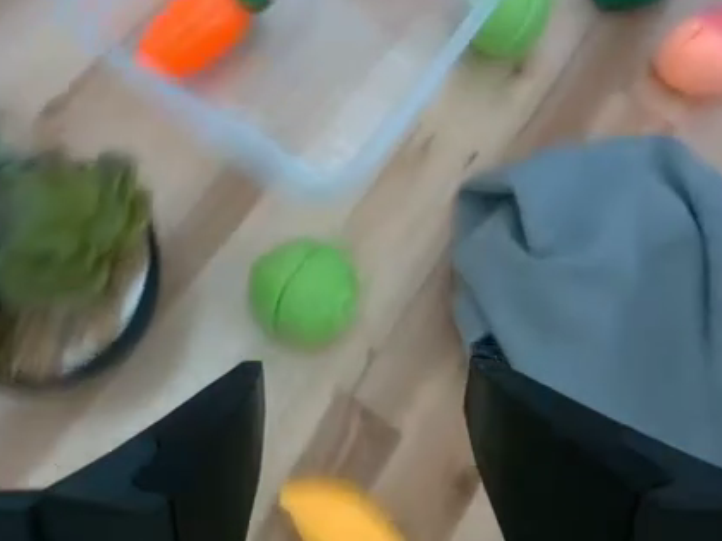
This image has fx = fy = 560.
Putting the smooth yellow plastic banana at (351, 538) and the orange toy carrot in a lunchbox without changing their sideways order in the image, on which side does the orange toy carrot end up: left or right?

left

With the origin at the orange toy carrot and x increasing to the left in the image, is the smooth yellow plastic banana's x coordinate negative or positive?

negative

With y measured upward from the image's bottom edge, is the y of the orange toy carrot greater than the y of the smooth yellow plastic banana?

yes

